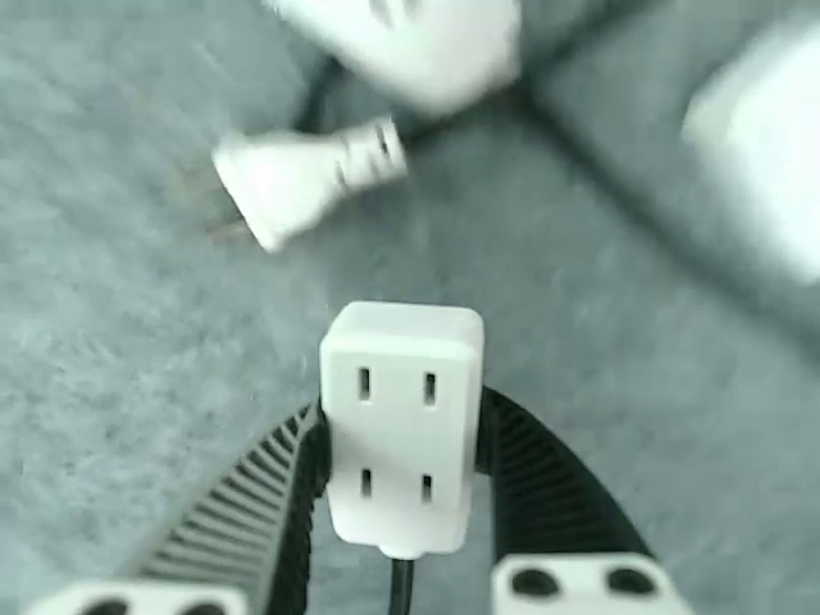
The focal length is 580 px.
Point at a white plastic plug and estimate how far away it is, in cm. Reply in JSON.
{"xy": [400, 364], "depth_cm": 10.8}
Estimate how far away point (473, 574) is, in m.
0.173
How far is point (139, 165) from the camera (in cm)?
14.3
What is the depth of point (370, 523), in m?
0.122
